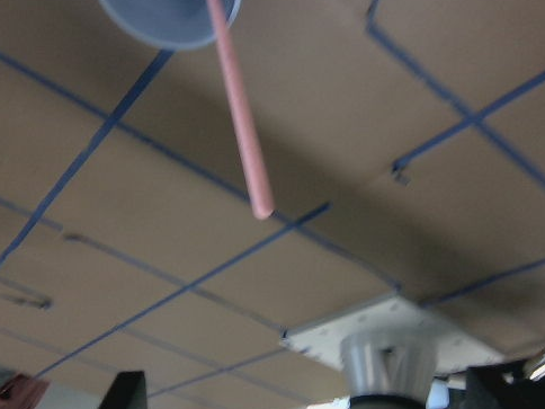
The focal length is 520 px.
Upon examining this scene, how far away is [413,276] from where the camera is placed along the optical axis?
0.692 metres

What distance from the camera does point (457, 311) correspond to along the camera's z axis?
0.757 m

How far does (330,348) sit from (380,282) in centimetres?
21.8

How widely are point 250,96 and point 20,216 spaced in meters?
0.403

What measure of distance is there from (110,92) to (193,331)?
1.894ft

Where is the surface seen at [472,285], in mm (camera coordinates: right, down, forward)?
(263, 107, 692)

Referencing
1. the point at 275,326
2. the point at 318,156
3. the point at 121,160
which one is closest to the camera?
the point at 318,156

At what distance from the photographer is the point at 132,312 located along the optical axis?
914 millimetres

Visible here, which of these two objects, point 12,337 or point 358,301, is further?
point 12,337

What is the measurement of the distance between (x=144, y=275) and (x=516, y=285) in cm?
52.1

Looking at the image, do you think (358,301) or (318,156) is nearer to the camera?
(318,156)

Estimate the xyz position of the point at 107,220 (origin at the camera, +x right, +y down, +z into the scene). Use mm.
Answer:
(-213, 20, 673)

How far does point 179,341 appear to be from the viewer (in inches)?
39.36

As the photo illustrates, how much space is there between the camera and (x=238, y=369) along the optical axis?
1094 millimetres

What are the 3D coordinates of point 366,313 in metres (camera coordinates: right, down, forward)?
(0.136, 0.158, 0.759)

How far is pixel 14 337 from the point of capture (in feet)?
3.627

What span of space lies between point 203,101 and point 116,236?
301 mm

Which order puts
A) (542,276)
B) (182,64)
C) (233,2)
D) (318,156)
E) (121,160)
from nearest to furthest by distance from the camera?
(233,2) → (182,64) → (318,156) → (121,160) → (542,276)

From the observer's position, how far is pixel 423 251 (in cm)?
64.0

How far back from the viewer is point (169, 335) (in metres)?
0.979

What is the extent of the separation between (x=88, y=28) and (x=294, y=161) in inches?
9.02

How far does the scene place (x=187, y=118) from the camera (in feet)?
1.641

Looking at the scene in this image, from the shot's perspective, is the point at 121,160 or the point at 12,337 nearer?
the point at 121,160
